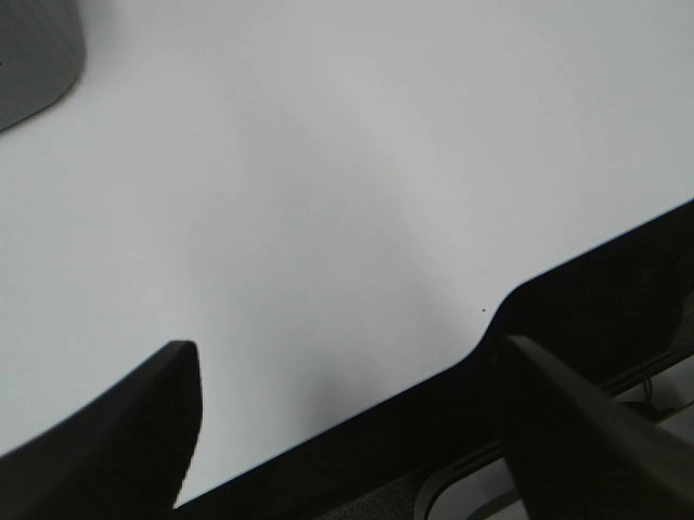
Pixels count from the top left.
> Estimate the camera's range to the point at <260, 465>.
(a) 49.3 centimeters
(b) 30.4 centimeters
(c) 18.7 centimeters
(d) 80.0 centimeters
(b) 30.4 centimeters
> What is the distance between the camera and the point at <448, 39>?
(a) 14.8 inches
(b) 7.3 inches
(a) 14.8 inches
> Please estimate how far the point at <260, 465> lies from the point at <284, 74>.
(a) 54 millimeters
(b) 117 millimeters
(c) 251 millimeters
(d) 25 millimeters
(c) 251 millimeters
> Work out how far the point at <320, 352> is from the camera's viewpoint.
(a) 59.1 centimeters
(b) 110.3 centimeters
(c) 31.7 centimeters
(c) 31.7 centimeters
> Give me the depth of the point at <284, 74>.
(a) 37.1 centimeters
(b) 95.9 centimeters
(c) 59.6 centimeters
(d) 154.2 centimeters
(a) 37.1 centimeters
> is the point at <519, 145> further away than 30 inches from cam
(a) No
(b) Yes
(a) No
